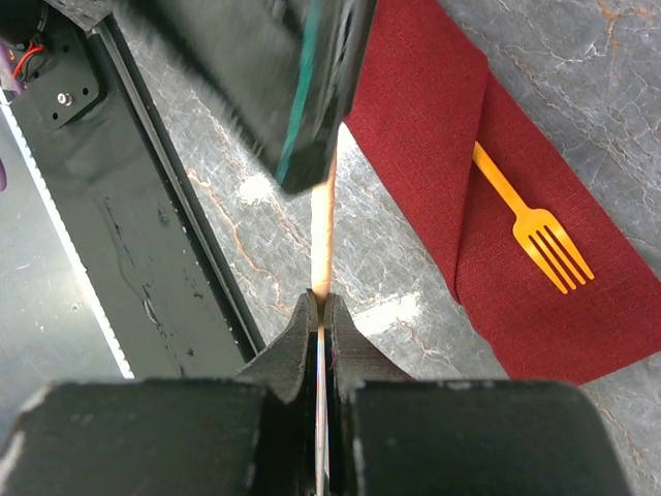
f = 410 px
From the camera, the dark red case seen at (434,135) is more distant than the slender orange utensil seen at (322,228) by 0.100 metres.
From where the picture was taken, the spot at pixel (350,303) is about 0.297 metres away.
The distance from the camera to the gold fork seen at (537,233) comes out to 0.227 metres.
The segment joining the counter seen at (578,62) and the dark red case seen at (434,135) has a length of 0.096 metres.
